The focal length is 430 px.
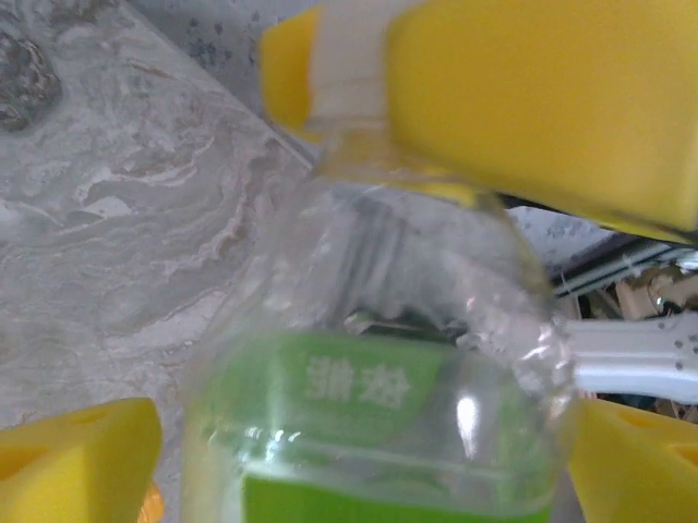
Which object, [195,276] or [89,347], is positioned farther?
[195,276]

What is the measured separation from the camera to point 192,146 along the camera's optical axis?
1.435ft

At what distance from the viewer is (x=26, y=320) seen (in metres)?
0.277

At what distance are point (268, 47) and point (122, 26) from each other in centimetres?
49.1

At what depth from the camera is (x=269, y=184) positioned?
490mm

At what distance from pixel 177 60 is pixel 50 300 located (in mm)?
317

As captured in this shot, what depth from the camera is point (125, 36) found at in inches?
17.51

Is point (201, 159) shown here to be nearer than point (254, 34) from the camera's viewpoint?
Yes

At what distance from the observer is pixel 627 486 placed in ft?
0.235

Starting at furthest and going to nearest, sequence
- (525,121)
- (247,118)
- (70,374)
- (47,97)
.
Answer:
(247,118), (47,97), (70,374), (525,121)

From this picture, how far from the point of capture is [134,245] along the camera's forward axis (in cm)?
34.9

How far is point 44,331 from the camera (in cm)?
28.1

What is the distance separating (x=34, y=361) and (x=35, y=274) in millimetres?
61

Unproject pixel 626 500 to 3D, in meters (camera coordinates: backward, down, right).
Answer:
(-0.072, 0.041, 0.046)

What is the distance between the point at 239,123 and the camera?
1.644 feet

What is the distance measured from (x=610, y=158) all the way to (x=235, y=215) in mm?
419

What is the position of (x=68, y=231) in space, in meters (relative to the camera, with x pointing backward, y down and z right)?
(-0.320, -0.023, -0.216)
